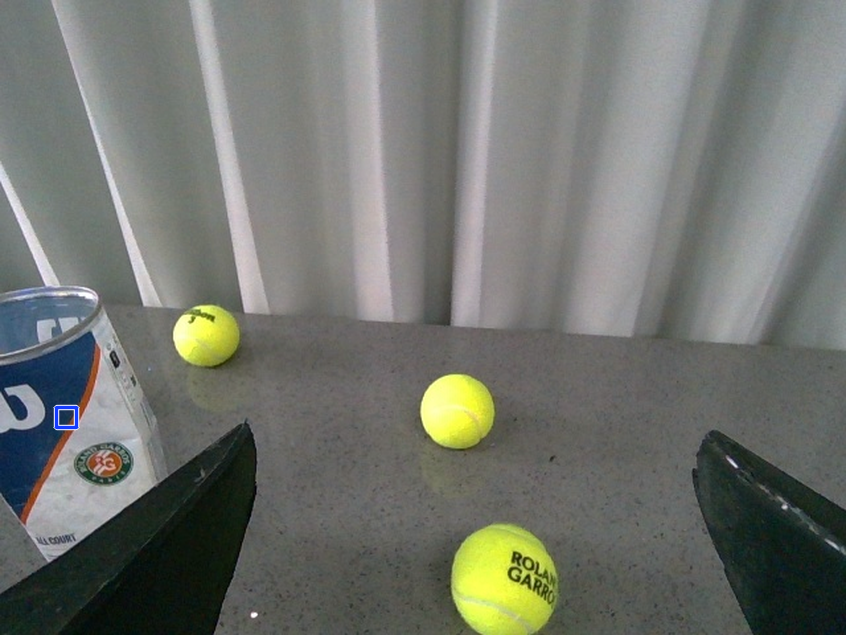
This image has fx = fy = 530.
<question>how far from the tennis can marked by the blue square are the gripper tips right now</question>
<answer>9.6 in</answer>
